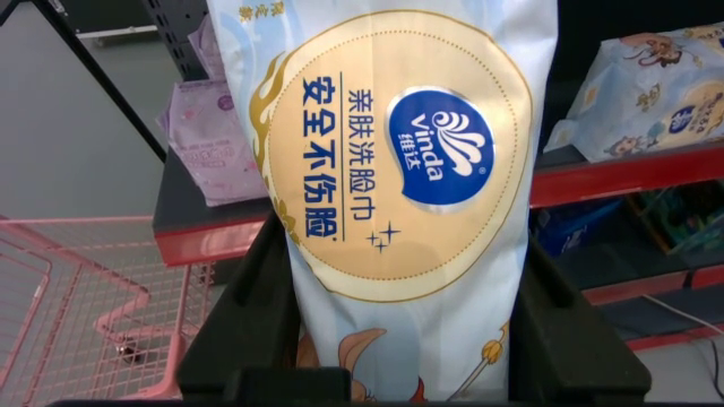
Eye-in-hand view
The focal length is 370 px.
Prompt: closest to cam between point 109,193 and point 242,181? Reply in plain English.
Response: For point 109,193 versus point 242,181, closer to the camera is point 242,181.

Prompt: Point 704,322 and point 62,121: which is further from the camera? Reply in plain English.
Response: Depth comparison of point 704,322 and point 62,121: the farther is point 62,121.

Prompt: Find the distance between point 595,94 and the camera. (in mm) Reply in plain English.
Response: The scene depth at point 595,94 is 374 millimetres.

Prompt: Tell me the distance between point 704,322 and point 62,121. (in mm) Reply in plain English.
Response: From point 704,322 to point 62,121 it is 2771 millimetres.

Prompt: Please compare point 183,248 and point 637,269 and say which is nearer to the camera. Reply in plain English.
Response: Between point 637,269 and point 183,248, the nearer to the camera turns out to be point 183,248.

